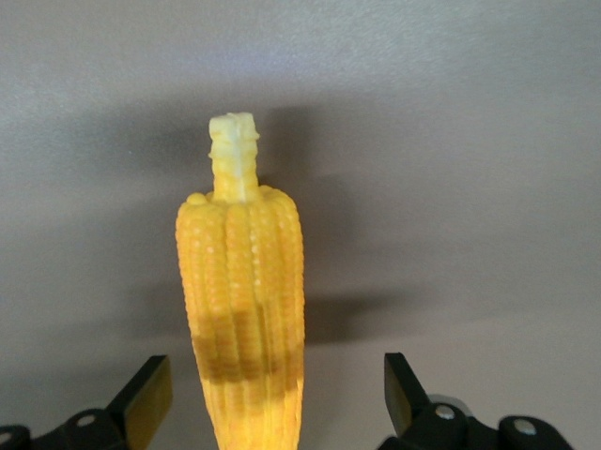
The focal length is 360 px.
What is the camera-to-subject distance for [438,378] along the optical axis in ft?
0.647

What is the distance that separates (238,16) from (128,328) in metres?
0.158

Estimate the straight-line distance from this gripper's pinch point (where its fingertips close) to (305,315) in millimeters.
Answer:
28

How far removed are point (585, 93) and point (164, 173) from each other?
0.176 metres

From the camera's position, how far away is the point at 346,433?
0.213 meters

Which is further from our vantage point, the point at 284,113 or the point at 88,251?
the point at 88,251

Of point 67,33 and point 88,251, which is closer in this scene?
point 67,33

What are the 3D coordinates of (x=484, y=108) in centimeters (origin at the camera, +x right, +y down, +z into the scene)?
(7.3, -4.8, 14.6)

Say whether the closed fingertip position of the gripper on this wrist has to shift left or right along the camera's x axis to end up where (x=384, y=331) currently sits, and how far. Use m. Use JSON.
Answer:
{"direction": "right", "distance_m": 0.053}

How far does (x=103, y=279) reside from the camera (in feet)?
0.584

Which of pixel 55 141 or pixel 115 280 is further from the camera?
pixel 115 280

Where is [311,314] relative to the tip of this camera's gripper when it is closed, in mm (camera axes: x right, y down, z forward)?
(15, -15, 20)

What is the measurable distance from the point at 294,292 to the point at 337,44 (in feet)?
0.318

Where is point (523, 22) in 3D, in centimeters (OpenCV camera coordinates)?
(8.3, -7.6, 13.5)

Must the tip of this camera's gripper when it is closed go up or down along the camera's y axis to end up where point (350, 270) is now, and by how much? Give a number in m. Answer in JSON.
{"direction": "up", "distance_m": 0.039}

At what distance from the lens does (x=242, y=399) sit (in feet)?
0.472

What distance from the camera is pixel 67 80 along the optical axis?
145 mm

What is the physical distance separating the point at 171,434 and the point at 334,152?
0.192m

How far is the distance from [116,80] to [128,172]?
3.8 cm

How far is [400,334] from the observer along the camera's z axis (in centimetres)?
18.7

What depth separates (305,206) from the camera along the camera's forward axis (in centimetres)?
16.3

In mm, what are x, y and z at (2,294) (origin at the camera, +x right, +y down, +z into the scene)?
(-152, 35, 182)

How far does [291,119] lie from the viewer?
14.9 cm

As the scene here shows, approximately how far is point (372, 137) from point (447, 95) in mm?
33

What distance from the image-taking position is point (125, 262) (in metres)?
0.174
